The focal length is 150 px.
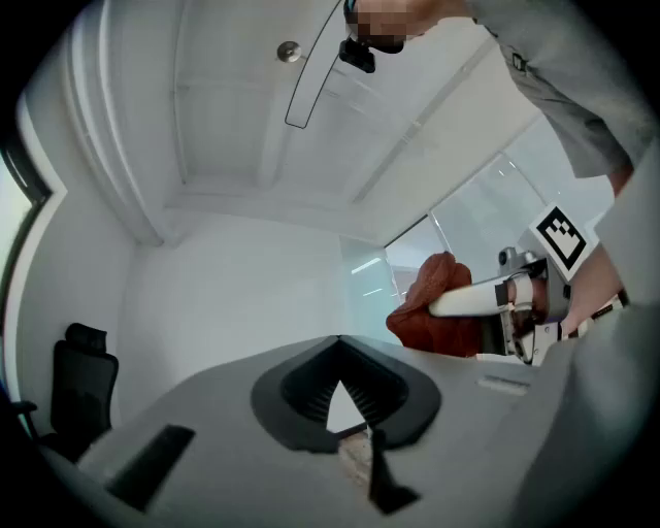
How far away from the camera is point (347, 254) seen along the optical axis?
7.551 feet

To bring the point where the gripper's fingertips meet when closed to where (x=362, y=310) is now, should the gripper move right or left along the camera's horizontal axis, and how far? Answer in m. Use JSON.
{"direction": "right", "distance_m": 0.385}

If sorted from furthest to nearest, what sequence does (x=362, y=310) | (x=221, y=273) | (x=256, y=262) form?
1. (x=362, y=310)
2. (x=256, y=262)
3. (x=221, y=273)

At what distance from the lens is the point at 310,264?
6.432 ft

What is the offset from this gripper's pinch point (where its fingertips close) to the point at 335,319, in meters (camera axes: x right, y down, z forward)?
(0.036, 0.600, 1.621)

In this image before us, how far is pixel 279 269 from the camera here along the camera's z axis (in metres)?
1.748

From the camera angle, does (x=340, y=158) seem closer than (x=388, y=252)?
Yes

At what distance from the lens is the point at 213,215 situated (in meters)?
1.705

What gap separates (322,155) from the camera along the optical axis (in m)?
1.919

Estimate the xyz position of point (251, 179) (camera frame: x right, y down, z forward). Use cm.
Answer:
(-127.2, -130.6, 212.6)

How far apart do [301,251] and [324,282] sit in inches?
19.69

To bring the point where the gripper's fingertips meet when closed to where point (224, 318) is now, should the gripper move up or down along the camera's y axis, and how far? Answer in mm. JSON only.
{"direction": "down", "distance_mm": 475}

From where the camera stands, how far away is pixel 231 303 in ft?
4.439

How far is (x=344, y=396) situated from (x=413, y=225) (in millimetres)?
2543

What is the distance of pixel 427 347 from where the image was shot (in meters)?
0.114

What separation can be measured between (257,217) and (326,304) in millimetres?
1487

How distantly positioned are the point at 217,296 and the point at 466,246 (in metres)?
2.983

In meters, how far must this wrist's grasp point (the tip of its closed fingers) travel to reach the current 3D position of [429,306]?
0.077

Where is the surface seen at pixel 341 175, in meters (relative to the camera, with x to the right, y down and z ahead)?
(0.153, -1.338, 2.210)

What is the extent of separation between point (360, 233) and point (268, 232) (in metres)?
1.519

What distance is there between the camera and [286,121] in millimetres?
1450

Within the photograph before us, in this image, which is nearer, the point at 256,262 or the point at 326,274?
the point at 256,262

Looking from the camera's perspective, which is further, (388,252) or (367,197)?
(388,252)

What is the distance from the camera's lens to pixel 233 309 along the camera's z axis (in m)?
1.334

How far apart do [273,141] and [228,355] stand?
2.466 m

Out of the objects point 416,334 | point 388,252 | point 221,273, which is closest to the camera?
point 416,334

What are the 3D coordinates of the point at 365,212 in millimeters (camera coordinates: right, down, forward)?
(593, -876, 2636)
